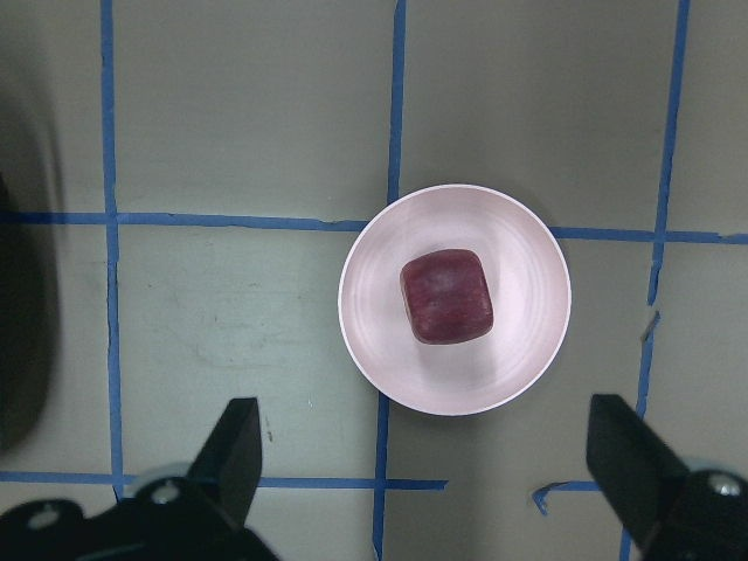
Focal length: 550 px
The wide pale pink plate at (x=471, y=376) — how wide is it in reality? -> 19.4 centimeters
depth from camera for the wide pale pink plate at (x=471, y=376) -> 48.3 centimeters
